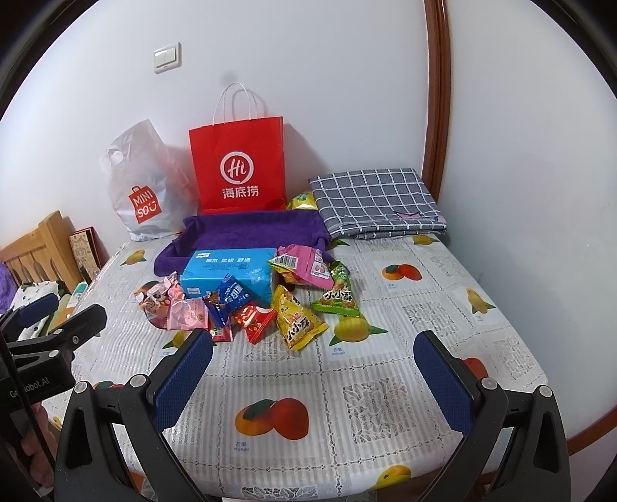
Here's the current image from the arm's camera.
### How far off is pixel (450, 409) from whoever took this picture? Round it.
6 centimeters

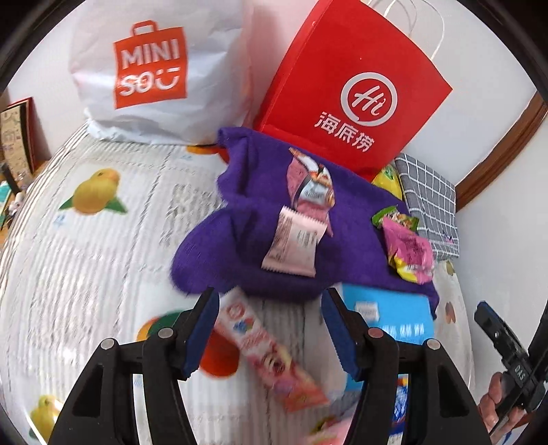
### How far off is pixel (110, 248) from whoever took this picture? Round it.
15 centimeters

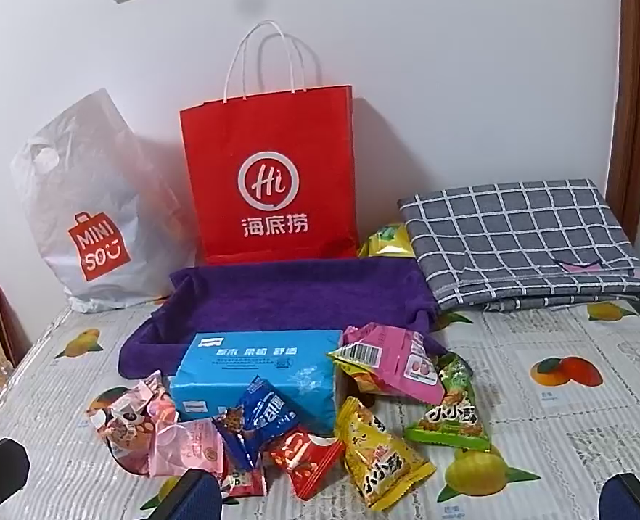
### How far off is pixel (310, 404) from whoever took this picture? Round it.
36 centimeters

